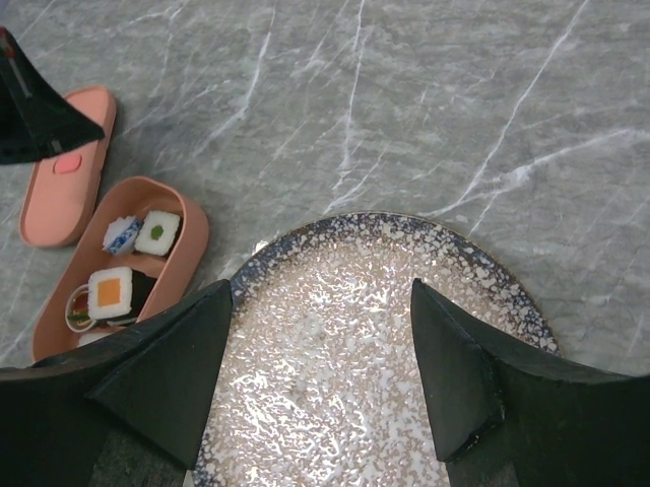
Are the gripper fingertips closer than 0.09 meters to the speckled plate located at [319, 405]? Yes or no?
No.

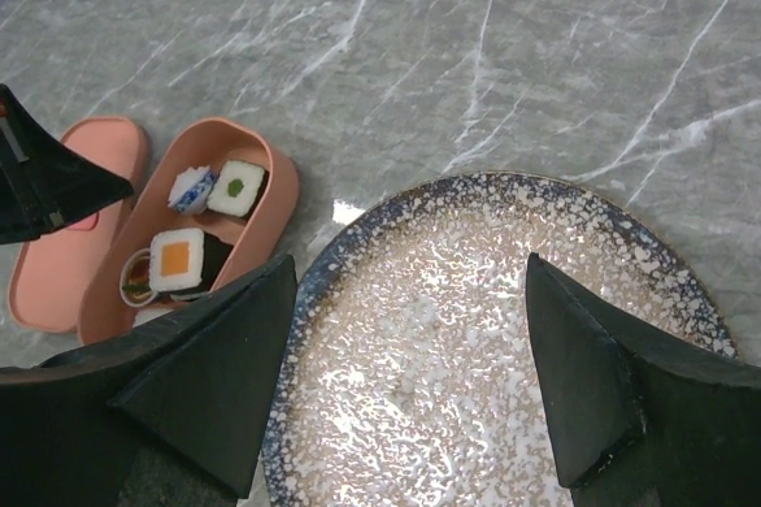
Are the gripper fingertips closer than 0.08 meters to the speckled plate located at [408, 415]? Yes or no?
No.

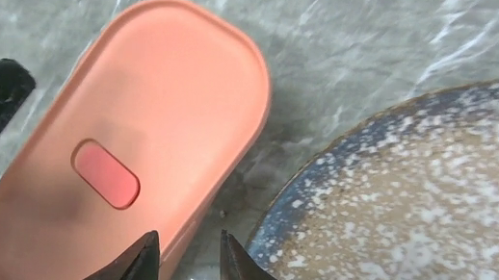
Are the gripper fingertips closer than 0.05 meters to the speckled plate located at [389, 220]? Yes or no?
No.

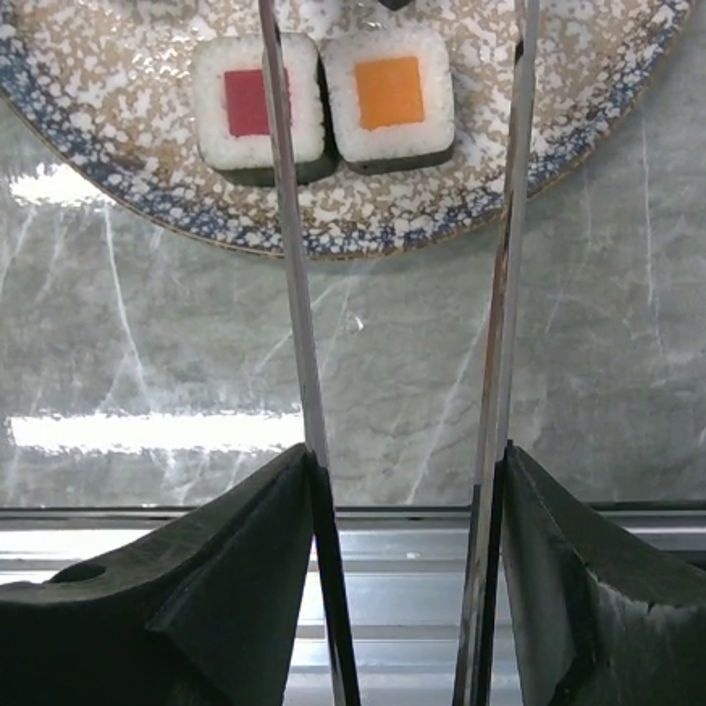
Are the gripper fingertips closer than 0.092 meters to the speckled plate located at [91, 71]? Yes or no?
No.

